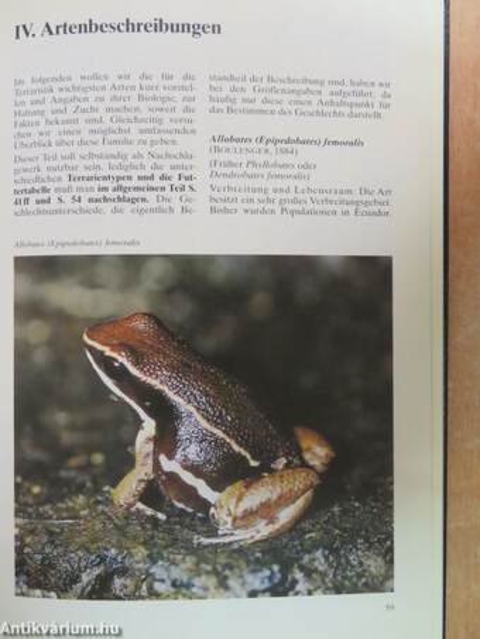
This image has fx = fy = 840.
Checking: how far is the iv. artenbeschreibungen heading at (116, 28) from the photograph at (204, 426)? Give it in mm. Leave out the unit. 133
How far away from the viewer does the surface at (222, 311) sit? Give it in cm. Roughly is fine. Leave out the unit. 28
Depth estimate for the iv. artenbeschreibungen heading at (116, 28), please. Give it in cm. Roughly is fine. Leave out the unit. 27
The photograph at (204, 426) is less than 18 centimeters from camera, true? No
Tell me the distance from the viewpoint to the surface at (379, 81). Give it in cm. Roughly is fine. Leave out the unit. 28
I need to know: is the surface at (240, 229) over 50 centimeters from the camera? No
